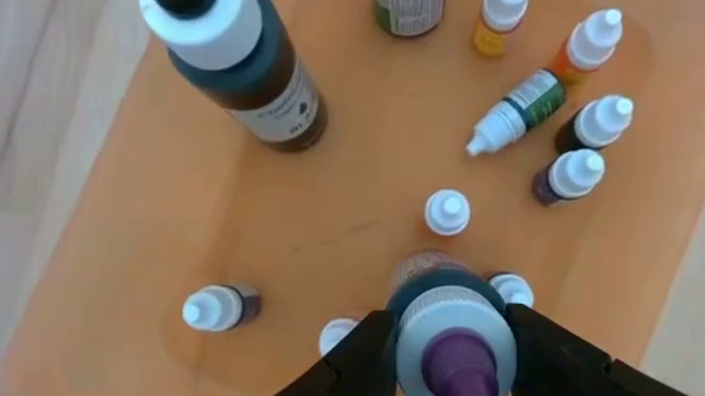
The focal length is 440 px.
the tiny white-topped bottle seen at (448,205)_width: 17 mm
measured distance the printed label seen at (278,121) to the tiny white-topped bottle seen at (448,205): 68 mm
